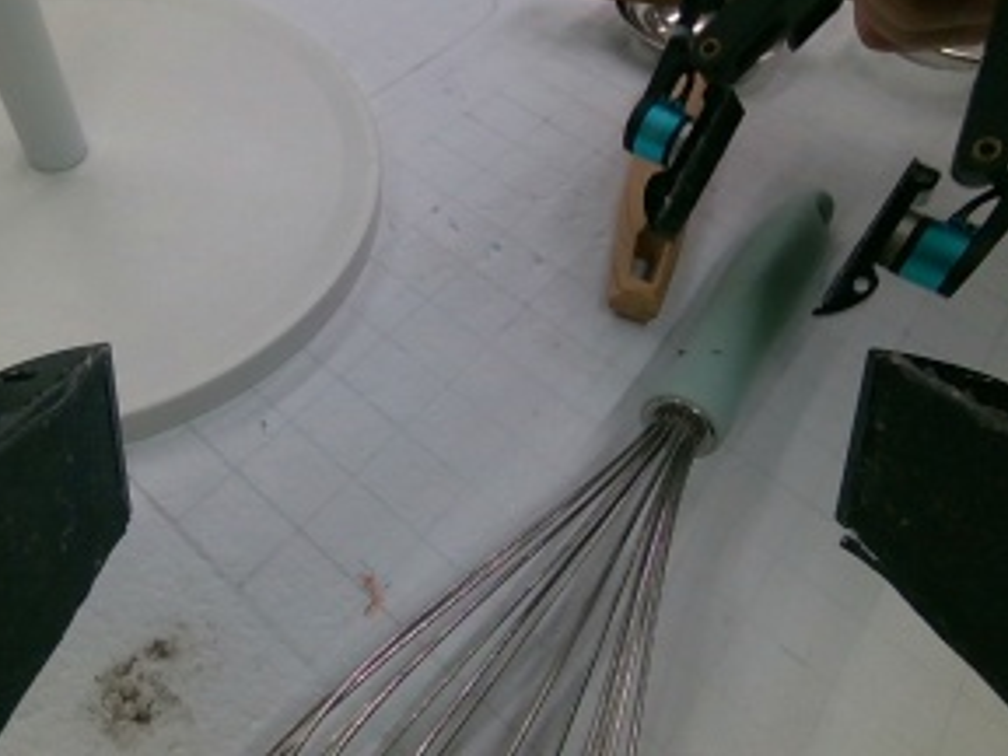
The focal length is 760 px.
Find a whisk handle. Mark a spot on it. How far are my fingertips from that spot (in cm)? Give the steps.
Where the fingertips would meet: pixel (476, 377), depth ~ 11.2 cm
Whisk handle: pixel (764, 281), depth ~ 21.5 cm
Ahead = object depth - fingertip depth = 21.5 - 11.2 = 10.3 cm
Right of the fingertips ~ 9.2 cm
Down from the fingertips ~ -2.1 cm
Total distance = sqrt(ahead**2 + right**2 + down**2) = sqrt(10.3**2 + 9.2**2 + (-2.1)**2) = 14.0 cm
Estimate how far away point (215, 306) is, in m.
0.212
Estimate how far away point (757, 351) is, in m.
0.200
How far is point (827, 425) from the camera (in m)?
0.218
